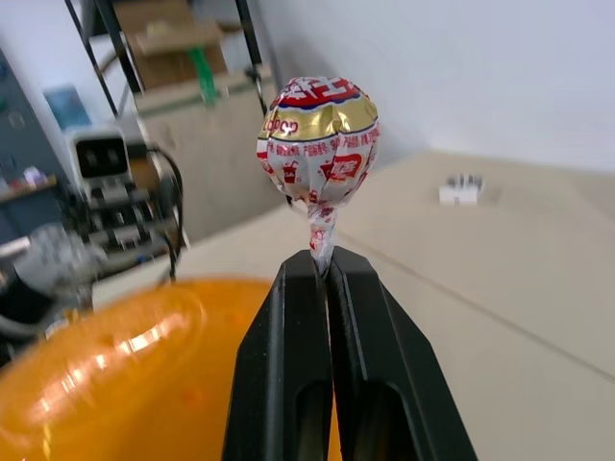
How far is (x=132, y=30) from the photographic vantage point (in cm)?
101.9

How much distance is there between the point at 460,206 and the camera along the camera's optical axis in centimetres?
61.1

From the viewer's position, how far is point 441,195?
2.158 ft

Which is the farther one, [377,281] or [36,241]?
[36,241]

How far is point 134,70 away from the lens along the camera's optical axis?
102.4 cm

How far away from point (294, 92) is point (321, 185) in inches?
1.00

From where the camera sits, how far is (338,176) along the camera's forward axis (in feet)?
0.29

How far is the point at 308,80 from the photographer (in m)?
0.10

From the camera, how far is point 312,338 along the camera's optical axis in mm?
62

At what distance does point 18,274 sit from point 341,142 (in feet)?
1.33

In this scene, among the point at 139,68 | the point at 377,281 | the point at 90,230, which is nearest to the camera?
the point at 377,281

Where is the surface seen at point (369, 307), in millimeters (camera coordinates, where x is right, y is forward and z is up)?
(13, 70, -15)

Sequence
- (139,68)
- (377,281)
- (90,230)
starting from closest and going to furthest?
(377,281) < (90,230) < (139,68)

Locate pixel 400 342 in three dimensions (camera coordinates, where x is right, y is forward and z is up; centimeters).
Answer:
(1.7, 6.3, -1.9)

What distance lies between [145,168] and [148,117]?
2.223 ft

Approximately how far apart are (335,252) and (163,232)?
0.840 feet

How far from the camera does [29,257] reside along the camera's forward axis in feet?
1.20

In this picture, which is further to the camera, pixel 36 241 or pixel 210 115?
pixel 210 115

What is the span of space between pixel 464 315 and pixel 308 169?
368mm

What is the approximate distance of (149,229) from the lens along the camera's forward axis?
1.013 feet

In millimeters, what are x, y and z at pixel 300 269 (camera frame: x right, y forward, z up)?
(0, 85, -9)

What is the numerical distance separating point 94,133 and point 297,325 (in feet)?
0.95
